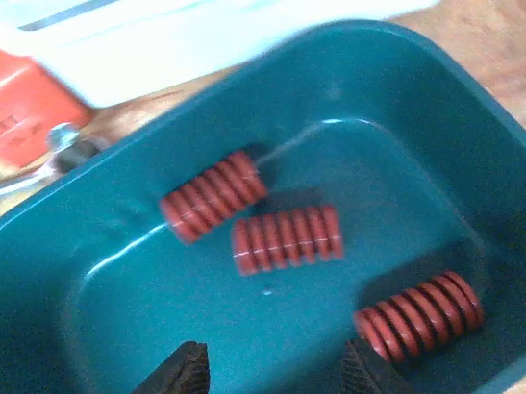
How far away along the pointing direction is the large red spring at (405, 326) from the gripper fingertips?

5.9 cm

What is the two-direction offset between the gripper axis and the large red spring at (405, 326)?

right: 5.7 cm, down: 4.1 cm

